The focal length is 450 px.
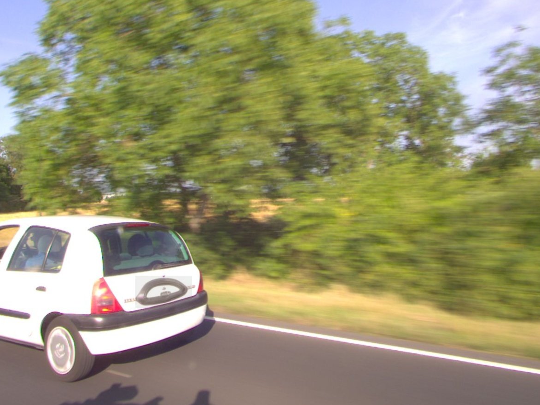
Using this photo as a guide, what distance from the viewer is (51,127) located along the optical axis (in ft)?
30.9

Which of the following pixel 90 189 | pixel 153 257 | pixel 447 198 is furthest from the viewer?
pixel 90 189

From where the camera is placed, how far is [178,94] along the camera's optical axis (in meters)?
8.22

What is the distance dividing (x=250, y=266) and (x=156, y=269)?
8526 mm

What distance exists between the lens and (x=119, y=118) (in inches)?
381

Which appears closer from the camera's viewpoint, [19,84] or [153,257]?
[153,257]

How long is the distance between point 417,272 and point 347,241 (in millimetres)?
1685

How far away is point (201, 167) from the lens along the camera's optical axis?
8.68 metres

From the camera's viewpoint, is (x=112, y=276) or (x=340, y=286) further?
(x=340, y=286)

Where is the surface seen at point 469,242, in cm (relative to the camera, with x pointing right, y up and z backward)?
(330, -63, -757)

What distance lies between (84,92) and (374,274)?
720 centimetres

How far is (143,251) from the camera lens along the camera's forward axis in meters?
3.63

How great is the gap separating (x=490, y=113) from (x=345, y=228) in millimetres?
11491

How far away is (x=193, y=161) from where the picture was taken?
8873mm

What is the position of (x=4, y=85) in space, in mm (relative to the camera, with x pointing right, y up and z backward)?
(-5775, 2444, -9671)

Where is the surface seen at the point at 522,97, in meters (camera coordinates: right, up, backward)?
(9.48, 3.80, -17.26)

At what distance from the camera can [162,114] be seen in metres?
9.81

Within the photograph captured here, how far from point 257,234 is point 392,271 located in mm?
6477

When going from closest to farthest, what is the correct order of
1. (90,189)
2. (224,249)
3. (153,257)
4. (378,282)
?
(153,257) → (378,282) → (224,249) → (90,189)

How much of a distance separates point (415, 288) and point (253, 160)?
3.66 m

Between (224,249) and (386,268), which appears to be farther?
(224,249)

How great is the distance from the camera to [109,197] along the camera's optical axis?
12615 mm

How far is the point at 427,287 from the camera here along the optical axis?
768cm
